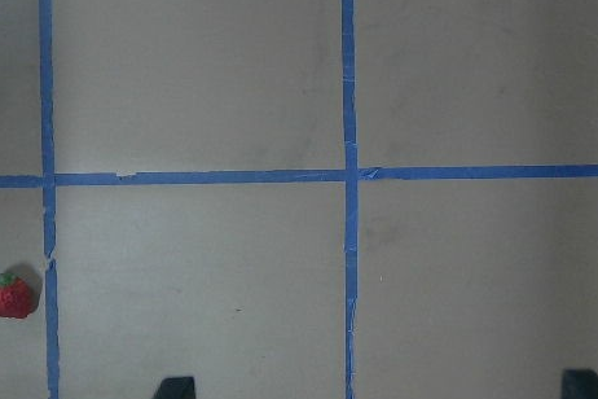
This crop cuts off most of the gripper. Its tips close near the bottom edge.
(1) Quick sanity check: is the small red strawberry closer than 900 millimetres to the end effector tips? Return a boolean.
Solution: True
